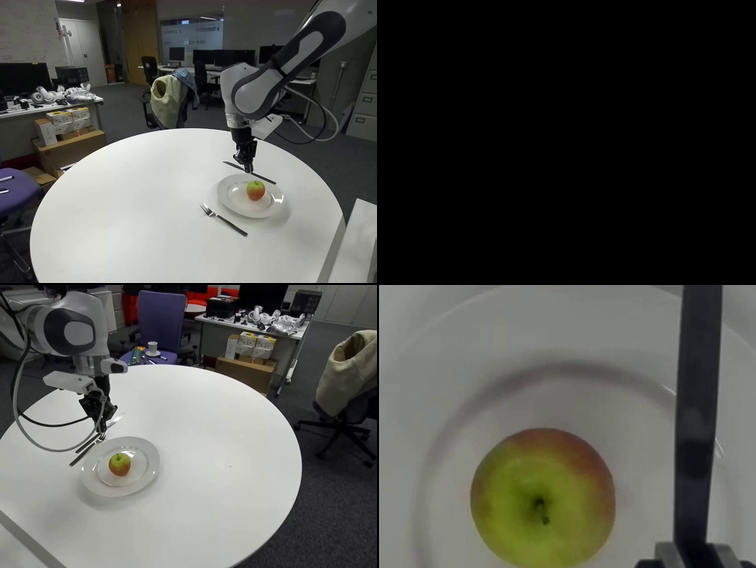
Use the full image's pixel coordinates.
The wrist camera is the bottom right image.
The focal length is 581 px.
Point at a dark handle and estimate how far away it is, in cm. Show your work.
Location: (697, 368)
Edge pixels: (677, 394), (718, 396)
Apparent size = sqrt((718 - 677)^2 + (396 - 394)^2) = 41 px
Actual size: about 1.2 cm
Distance = focal length * actual size / apparent size = 581 * 1.2 / 41 = 17.0 cm
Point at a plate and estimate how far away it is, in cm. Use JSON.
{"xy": [385, 504], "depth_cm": 31.1}
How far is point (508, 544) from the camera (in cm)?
25.6
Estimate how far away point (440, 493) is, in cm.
31.9
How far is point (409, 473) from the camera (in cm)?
31.1
